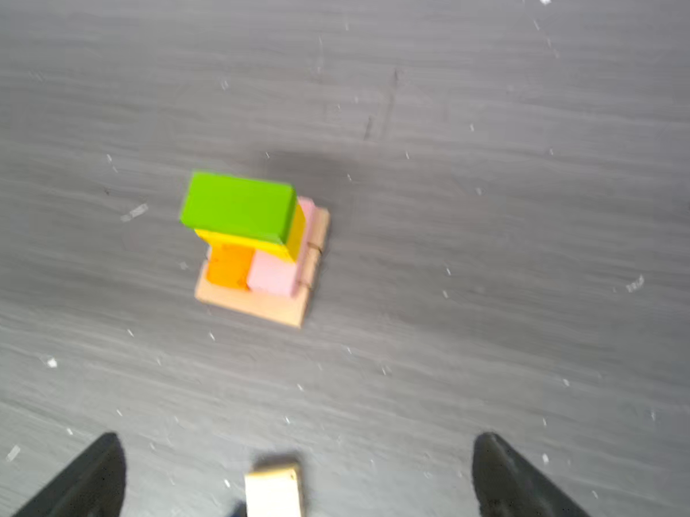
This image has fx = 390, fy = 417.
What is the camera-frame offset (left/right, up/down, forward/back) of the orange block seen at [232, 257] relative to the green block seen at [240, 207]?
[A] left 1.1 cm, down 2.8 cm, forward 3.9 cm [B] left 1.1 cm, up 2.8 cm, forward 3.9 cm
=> [A] left 1.1 cm, down 2.8 cm, forward 3.9 cm
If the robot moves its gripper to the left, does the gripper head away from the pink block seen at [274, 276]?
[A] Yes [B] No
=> [B] No
